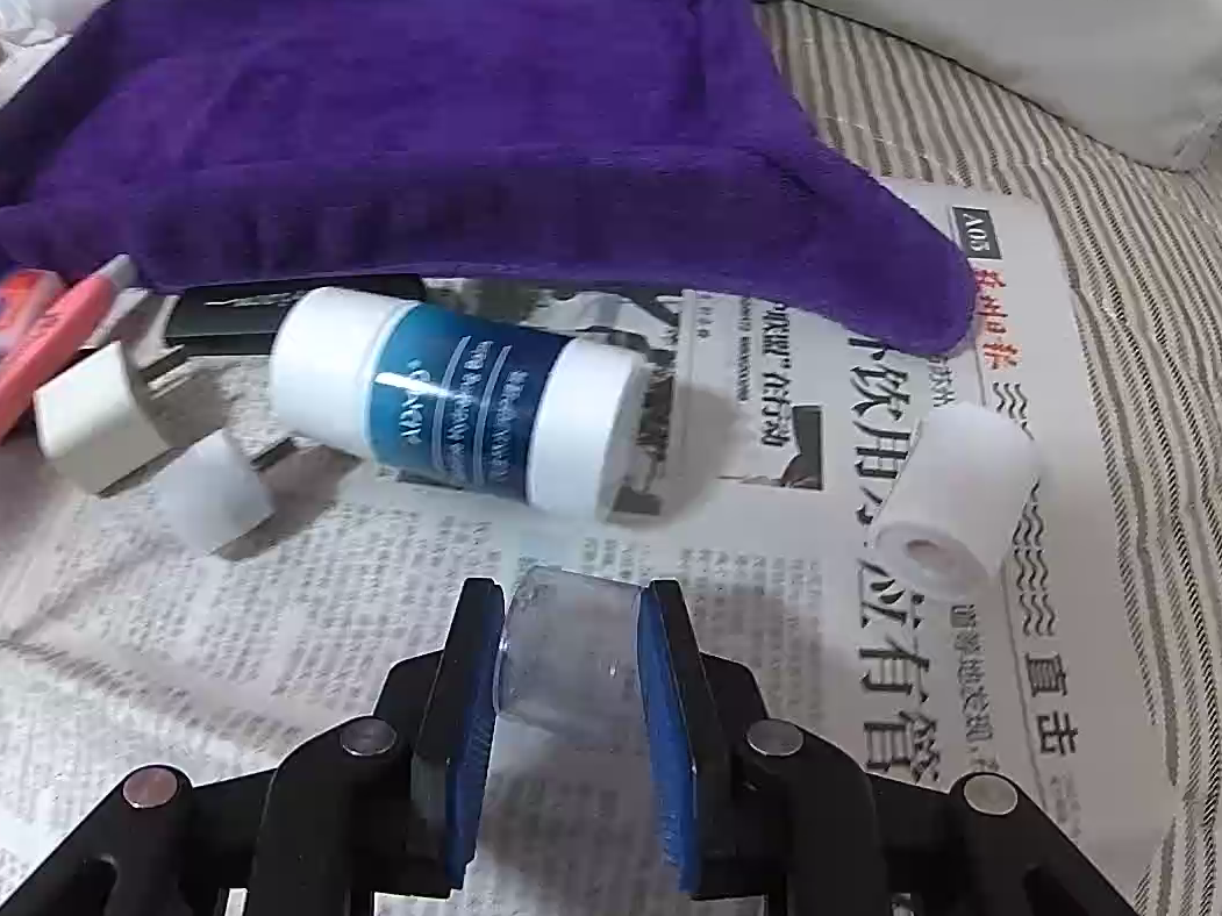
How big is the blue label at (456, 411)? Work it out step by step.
Actual span: about 3.3 cm
Edge pixels: (439, 480), (480, 319)
Span in pixels = sqrt((480 - 439)^2 + (480 - 319)^2) = 166 px
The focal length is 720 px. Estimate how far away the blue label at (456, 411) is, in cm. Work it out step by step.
Depth = focal length * actual span / span in pixels = 720 * 3.3 / 166 = 14.3 cm
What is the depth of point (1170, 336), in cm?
17.3
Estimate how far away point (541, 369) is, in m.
0.133
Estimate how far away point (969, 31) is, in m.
0.234
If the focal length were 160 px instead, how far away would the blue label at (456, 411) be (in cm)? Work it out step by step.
Depth = focal length * actual span / span in pixels = 160 * 3.3 / 166 = 3.2 cm
